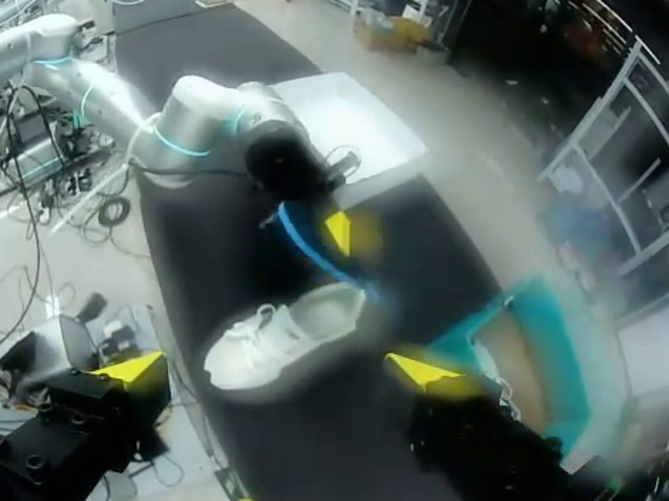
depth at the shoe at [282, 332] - 0.4 m
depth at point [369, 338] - 0.6 m
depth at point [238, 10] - 1.2 m
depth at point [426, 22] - 2.6 m
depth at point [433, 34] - 2.7 m
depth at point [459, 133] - 2.4 m
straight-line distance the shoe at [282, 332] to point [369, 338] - 0.2 m
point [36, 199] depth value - 1.2 m
